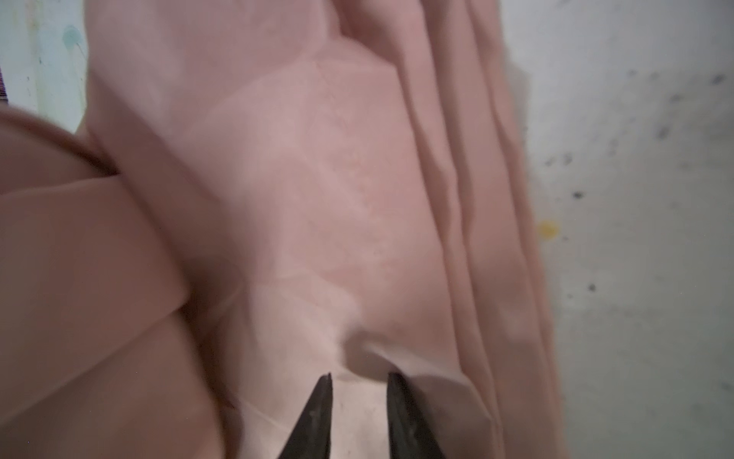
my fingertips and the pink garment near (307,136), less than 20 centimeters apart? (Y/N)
Y.
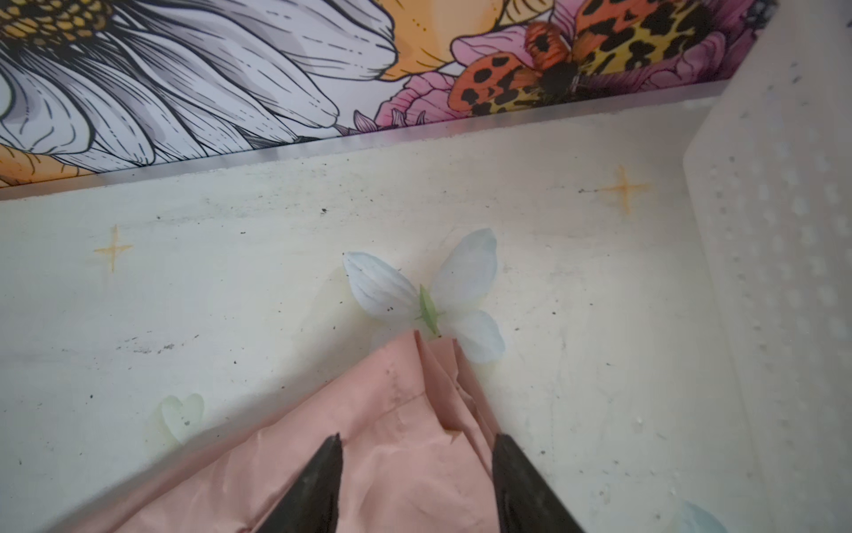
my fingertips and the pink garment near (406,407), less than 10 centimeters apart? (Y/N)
Y.
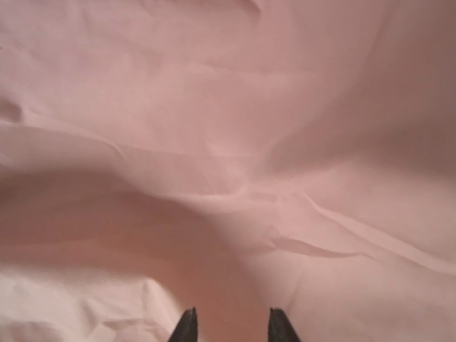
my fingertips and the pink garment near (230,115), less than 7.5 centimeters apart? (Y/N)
N.
